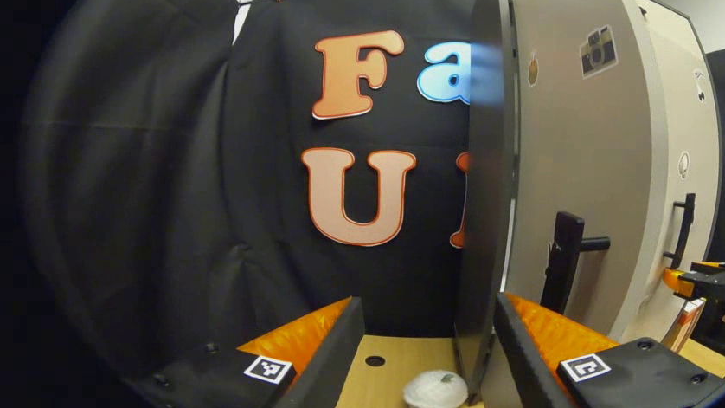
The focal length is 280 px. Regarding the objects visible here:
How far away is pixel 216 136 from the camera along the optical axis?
30.23 inches

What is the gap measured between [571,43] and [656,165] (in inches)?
6.00

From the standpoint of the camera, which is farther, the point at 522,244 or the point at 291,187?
the point at 291,187

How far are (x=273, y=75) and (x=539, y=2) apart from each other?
791mm

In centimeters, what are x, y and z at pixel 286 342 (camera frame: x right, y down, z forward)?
(-3.6, 6.8, 10.4)

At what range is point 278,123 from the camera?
802 millimetres

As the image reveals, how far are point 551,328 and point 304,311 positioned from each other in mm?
907

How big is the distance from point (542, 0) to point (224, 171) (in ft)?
2.955

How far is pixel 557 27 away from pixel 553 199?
200 millimetres

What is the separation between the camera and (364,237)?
80.2 cm

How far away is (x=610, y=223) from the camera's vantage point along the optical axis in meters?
0.124

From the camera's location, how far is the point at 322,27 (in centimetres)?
72.1

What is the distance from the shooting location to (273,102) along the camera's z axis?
2.593 feet

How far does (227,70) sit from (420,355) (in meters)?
1.239

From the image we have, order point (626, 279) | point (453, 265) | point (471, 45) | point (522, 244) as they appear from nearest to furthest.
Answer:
1. point (626, 279)
2. point (522, 244)
3. point (471, 45)
4. point (453, 265)

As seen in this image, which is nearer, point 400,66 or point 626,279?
point 626,279

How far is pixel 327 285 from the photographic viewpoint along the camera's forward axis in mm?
867

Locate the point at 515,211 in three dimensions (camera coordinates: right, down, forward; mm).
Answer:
(209, 17, 342)

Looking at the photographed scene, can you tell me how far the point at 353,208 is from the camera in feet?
2.591

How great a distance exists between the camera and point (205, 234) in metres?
0.740

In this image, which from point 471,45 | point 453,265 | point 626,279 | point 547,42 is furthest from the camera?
point 453,265

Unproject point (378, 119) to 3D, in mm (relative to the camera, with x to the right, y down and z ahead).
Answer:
(38, -262, 734)

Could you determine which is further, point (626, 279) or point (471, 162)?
point (471, 162)
